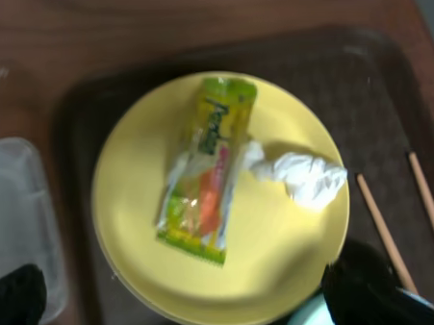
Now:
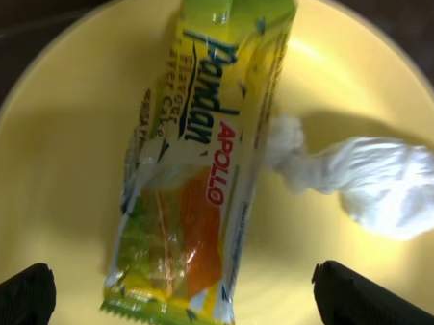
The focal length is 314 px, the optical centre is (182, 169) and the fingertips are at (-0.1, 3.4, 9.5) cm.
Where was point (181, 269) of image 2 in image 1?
[198, 220]
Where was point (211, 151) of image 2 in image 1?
[215, 159]
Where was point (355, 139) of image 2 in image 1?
[288, 153]
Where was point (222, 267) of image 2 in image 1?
[220, 220]
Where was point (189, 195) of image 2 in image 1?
[202, 181]
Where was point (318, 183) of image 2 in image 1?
[269, 176]
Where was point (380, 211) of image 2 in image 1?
[304, 191]
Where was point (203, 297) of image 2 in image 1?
[209, 236]
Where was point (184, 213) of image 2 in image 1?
[200, 190]
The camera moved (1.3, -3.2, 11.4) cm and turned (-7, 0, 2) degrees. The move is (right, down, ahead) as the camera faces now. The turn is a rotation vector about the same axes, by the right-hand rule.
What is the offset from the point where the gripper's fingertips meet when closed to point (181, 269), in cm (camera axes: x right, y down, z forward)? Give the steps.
Same point in image 1: (198, 220)
Lens distortion: small
Without the rotation = (198, 220) rotated by (7, 0, -2) degrees = (199, 181)
Shift in y = 181 − 269 = -88 px
Pixels from centre = 181 − 169 = 12 px
Depth = (focal length × move down − pixels from centre × move ahead) / shift = (314 × (-3.2) − 12 × 11.4) / (-88) = (-1004.8 − 136.8) / (-88) = -1141.6 / (-88) = 13.0 cm
Right of the camera = (x − centre x) × depth / focal length = (181 − 182) × 13.0 / 314 = 0.0 cm
Down from the camera = (y − centre y) × depth / focal length = (269 − 169) × 13.0 / 314 = 4.1 cm
From the fingertips = (right, down, depth) − fingertips = (0.0, 4.1, 13.0) − (-0.1, 3.4, 9.5) = (0.1, 0.7, 3.5) cm
Would closing now pinch that exact spot? no
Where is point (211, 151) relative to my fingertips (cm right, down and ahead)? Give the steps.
Same point in image 1: (215, 159)
Lens distortion: small
Without the rotation = (215, 159) rotated by (7, 0, -2) degrees = (214, 119)
Shift in y = 119 − 151 = -32 px
Pixels from centre = 119 − 169 = -50 px
Depth = (focal length × move down − pixels from centre × move ahead) / shift = (314 × (-3.2) − (-50) × 11.4) / (-32) = (-1004.8 − (-570)) / (-32) = -434.8 / (-32) = 13.6 cm
Right of the camera = (x − centre x) × depth / focal length = (211 − 182) × 13.6 / 314 = 1.3 cm
Down from the camera = (y − centre y) × depth / focal length = (151 − 169) × 13.6 / 314 = -0.8 cm
From the fingertips = (right, down, depth) − fingertips = (1.3, -0.8, 13.6) − (-0.1, 3.4, 9.5) = (1.4, -4.2, 4.1) cm
Would closing now pinch that exact spot? no
